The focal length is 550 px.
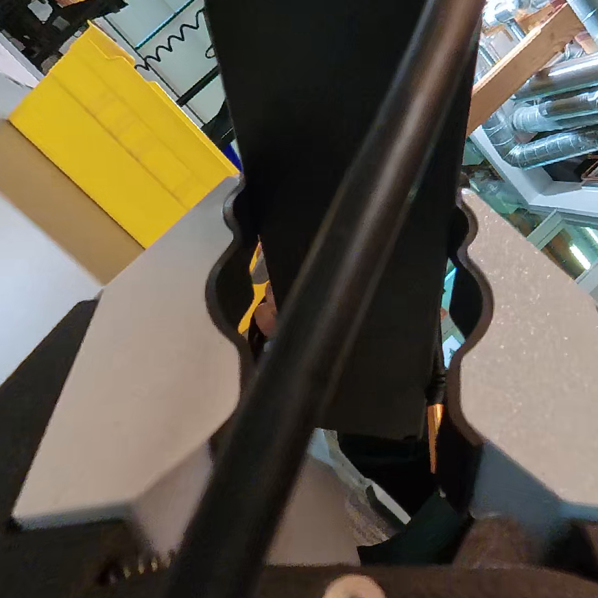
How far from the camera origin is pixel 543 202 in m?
4.438

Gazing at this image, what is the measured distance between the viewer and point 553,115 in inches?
125.58

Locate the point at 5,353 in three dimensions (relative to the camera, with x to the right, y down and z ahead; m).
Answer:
(-0.109, 0.018, 0.232)

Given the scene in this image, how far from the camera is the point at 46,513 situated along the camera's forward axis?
0.227 ft

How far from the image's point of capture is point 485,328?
8.6 centimetres

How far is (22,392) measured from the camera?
0.273 feet

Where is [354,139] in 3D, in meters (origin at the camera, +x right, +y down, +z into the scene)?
(0.012, -0.032, 0.106)

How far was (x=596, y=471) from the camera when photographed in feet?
0.214

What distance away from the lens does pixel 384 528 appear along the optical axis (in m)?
0.471

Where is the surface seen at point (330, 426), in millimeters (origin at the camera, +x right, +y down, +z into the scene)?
(12, 37, 173)

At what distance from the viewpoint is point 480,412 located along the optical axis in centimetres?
7.4

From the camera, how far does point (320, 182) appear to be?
116mm
